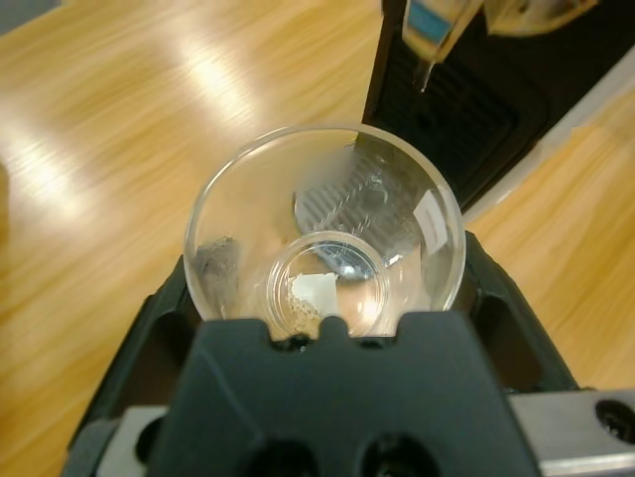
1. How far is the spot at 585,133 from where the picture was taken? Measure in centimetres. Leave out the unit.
26.5
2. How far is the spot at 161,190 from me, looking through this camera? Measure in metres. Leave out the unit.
0.223
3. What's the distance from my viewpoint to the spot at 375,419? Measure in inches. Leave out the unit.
1.7
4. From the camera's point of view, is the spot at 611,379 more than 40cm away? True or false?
False
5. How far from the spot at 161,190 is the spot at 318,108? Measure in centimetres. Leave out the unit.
14.6
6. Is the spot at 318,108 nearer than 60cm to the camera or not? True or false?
True
